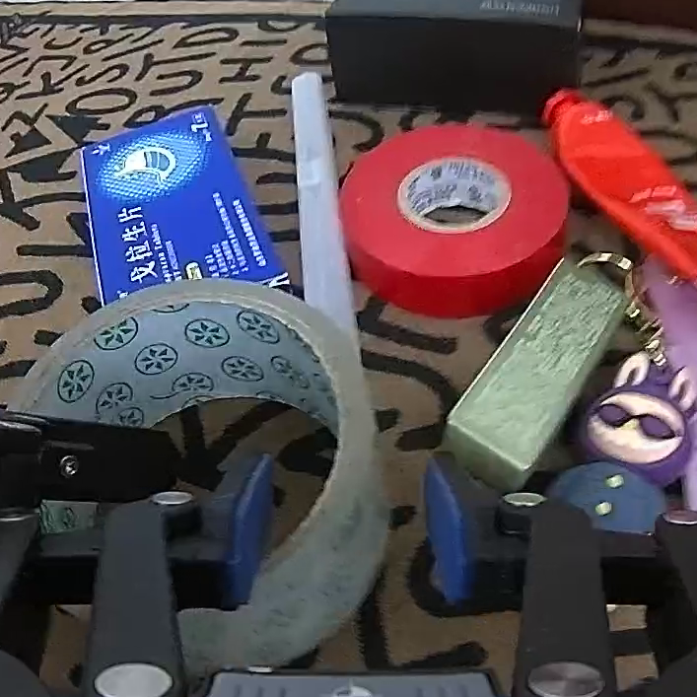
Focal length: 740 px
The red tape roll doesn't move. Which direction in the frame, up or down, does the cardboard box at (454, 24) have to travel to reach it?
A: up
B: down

B

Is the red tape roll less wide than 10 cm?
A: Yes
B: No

A

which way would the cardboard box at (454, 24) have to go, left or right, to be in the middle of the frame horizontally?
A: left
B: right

A

